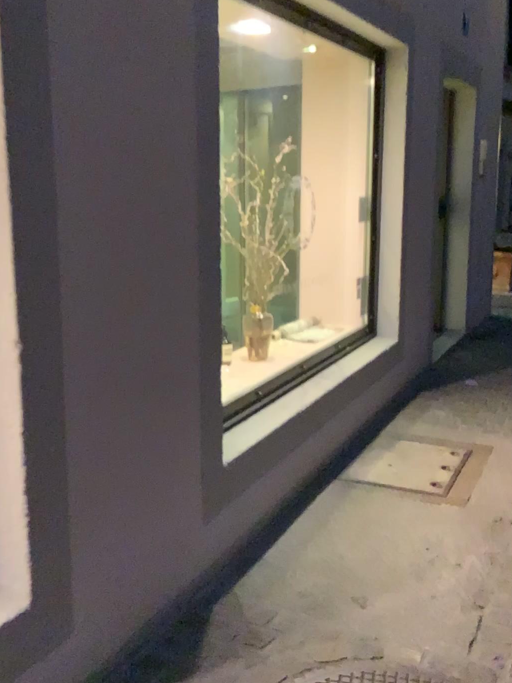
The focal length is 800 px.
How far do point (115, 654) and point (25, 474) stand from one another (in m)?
0.67

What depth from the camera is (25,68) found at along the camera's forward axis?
167 cm

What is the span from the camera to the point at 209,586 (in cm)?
262

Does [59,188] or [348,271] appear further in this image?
[348,271]

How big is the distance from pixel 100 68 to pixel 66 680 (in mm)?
1492

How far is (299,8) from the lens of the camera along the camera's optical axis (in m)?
3.35

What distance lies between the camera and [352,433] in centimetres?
408

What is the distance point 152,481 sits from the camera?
2.31m

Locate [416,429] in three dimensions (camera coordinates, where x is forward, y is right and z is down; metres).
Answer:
(4.31, 0.85, 0.47)

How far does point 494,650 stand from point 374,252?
2.84 metres

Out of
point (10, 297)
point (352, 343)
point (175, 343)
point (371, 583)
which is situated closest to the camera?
point (10, 297)

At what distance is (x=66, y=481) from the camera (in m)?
1.95

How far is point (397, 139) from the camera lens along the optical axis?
4.72 m

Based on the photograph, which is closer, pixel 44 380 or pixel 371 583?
pixel 44 380

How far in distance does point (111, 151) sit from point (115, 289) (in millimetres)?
350

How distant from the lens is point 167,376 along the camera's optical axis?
2350mm

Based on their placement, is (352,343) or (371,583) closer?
(371,583)

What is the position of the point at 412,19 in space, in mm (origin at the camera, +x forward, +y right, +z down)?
(4729, 932, -1919)

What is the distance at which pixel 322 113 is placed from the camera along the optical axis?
184 inches

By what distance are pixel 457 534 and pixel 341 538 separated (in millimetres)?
450

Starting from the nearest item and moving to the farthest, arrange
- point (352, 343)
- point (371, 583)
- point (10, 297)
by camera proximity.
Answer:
point (10, 297) < point (371, 583) < point (352, 343)

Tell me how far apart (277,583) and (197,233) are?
1178mm

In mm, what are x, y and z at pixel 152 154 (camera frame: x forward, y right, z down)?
(2171, -281, -510)
